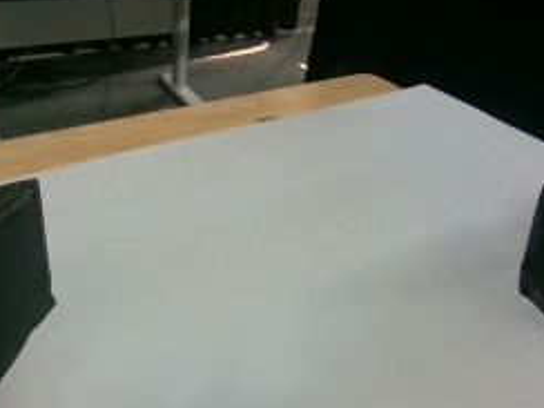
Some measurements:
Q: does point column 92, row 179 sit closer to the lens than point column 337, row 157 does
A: Yes.
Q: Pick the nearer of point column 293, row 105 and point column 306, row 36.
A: Point column 293, row 105.
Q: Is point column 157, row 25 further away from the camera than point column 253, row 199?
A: Yes.
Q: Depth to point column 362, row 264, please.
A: 0.364 meters.
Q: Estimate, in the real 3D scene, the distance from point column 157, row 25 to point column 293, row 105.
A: 1.382 meters.
